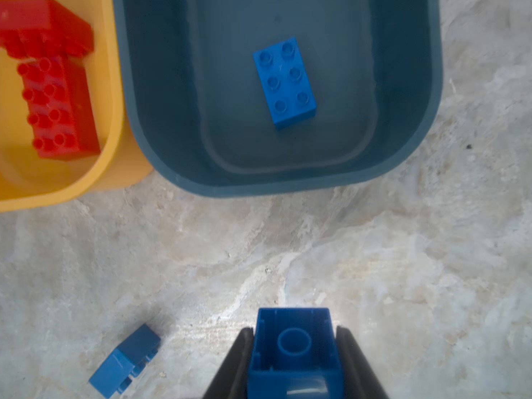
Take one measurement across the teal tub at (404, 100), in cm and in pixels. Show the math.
Physical span: about 16.2 cm
Edge pixels: (124, 92), (441, 92)
Apparent span = 441 - 124 = 317 px
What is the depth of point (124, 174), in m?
0.158
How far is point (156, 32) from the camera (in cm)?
14.9
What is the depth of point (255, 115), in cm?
18.7
